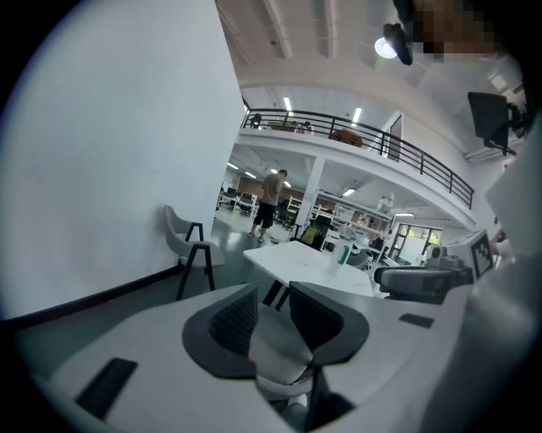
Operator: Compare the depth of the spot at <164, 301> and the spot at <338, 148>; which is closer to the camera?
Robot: It looks like the spot at <164, 301> is nearer.
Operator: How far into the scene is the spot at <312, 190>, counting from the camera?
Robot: Around 272 cm.
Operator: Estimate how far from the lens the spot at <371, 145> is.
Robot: Looks like 267 cm.
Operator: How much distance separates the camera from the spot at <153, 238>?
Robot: Somewhere near 82 cm.
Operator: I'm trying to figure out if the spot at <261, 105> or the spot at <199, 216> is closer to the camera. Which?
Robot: Pretty sure it's the spot at <199, 216>.
